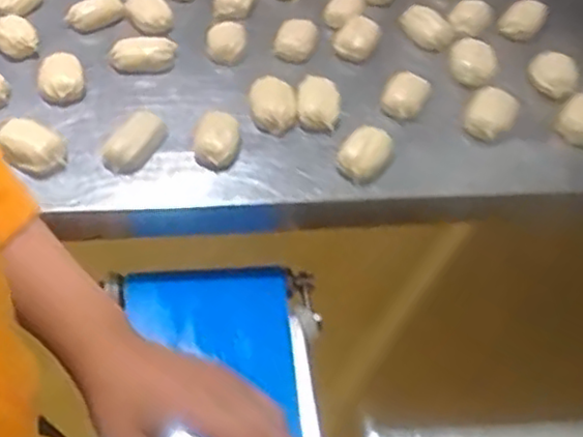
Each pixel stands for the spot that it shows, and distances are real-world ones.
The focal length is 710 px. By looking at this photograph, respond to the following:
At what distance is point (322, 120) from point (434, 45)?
0.689ft

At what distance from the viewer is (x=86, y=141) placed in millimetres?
688

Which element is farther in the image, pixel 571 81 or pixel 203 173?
pixel 571 81

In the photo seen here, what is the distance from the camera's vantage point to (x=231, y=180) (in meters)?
0.66

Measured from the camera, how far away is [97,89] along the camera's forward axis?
748 millimetres

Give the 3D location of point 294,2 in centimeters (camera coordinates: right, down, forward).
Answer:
(0.4, -27.6, 88.7)

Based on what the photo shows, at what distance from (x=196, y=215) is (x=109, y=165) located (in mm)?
104

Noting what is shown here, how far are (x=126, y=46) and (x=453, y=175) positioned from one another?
379 millimetres

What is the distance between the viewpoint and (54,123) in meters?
0.70

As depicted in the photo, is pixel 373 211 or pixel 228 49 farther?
pixel 228 49

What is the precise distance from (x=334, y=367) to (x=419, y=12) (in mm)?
524

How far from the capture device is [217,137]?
684mm

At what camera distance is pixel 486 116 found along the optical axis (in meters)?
0.71

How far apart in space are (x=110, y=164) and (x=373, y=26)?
13.40 inches

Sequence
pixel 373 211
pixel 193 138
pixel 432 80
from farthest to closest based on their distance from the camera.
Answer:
pixel 432 80 → pixel 193 138 → pixel 373 211

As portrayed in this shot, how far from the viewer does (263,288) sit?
0.66 m

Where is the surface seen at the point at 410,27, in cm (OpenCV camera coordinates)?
(14.0, -22.5, 82.5)

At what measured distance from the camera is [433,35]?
2.709 feet

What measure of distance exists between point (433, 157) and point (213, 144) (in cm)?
20.9

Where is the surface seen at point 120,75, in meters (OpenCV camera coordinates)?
(-0.191, -0.160, 0.771)

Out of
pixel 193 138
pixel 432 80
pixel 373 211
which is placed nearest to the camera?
pixel 373 211

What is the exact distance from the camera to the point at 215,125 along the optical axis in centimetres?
69.9

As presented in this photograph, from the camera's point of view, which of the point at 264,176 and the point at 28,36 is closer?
the point at 264,176
